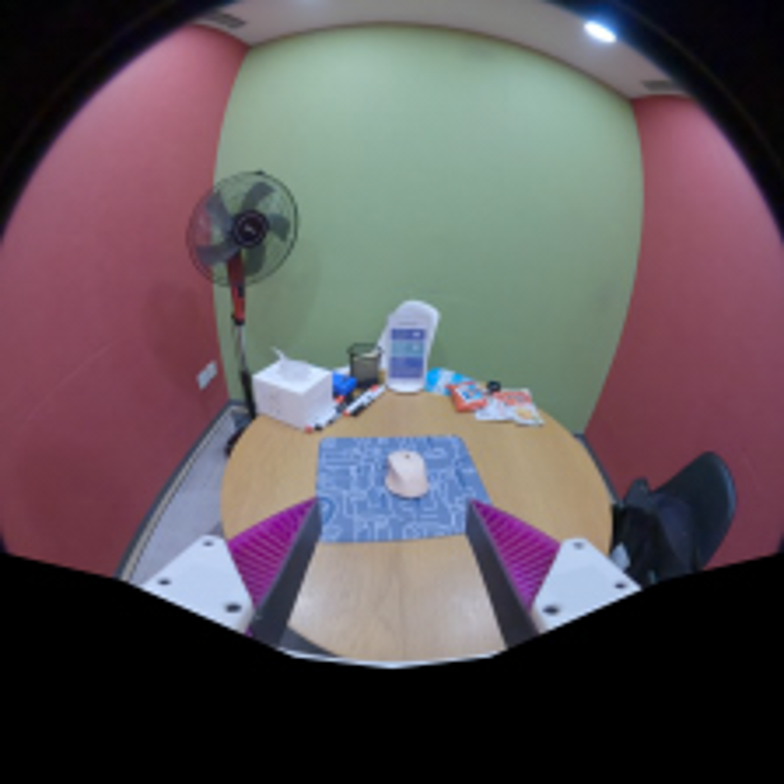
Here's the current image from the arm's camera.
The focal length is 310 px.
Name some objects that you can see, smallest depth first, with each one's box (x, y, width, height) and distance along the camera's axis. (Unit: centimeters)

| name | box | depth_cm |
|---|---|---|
| beige computer mouse | [385, 452, 42, 45] | 49.9 |
| blue mouse pad | [315, 438, 175, 104] | 53.2 |
| white tissue box | [252, 364, 84, 63] | 60.3 |
| marker pen | [343, 385, 42, 31] | 75.2 |
| white tabletop device | [382, 301, 56, 91] | 75.6 |
| red snack packet | [448, 382, 38, 31] | 76.9 |
| black mesh pen holder | [350, 343, 32, 45] | 77.4 |
| black standing fan | [186, 172, 112, 248] | 85.7 |
| blue packet | [424, 368, 48, 28] | 88.3 |

